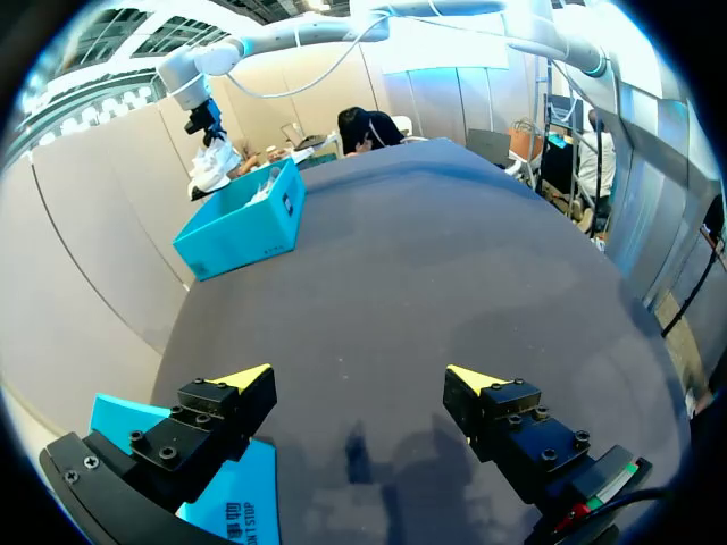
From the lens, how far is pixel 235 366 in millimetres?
338

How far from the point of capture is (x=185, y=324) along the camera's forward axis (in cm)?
44.6

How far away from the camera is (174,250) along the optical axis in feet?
5.461

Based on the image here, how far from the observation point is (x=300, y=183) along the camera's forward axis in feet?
2.377

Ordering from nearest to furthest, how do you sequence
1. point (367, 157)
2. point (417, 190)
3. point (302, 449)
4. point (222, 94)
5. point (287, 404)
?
point (302, 449) → point (287, 404) → point (417, 190) → point (367, 157) → point (222, 94)

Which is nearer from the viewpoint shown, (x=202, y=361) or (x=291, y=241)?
(x=202, y=361)

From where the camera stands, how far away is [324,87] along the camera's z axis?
1.760 meters

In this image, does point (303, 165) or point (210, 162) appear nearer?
point (210, 162)

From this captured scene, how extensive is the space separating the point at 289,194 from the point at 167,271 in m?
1.741

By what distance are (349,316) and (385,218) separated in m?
0.270

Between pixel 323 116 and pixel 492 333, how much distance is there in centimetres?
246.7

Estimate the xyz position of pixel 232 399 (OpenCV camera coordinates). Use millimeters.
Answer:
(-45, 42, 67)

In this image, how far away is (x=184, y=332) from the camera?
429 millimetres

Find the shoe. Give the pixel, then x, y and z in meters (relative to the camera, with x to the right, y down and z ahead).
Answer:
[211,167], at (-0.373, -0.278, 0.470)

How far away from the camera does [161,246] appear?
59.27 inches

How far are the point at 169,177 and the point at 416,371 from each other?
250.5 centimetres

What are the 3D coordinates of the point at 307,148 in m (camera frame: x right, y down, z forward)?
(-0.431, -1.045, 1.693)

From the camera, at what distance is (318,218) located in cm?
61.4
